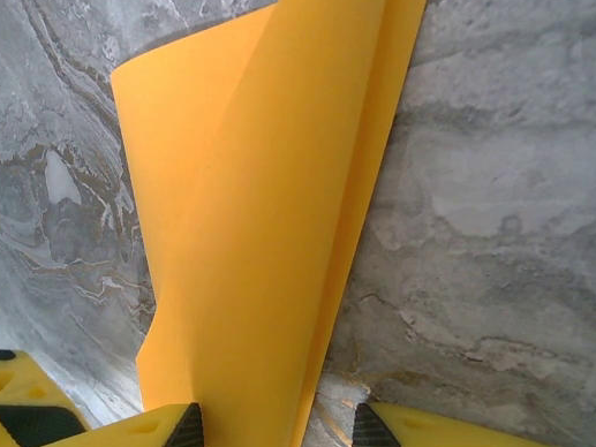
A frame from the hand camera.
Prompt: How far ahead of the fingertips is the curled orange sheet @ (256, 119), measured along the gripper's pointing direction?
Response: 15mm

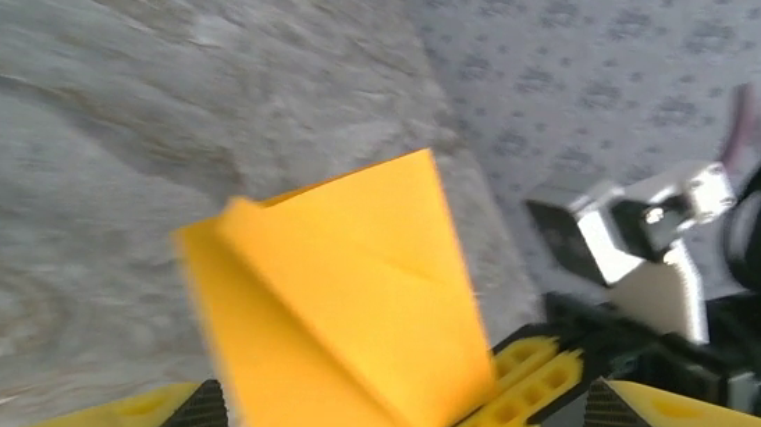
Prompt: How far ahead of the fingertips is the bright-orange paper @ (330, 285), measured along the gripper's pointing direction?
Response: 81mm

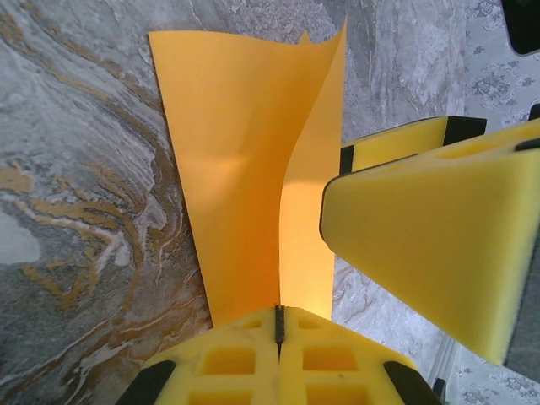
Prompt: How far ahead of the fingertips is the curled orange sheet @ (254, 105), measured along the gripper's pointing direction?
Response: 37mm

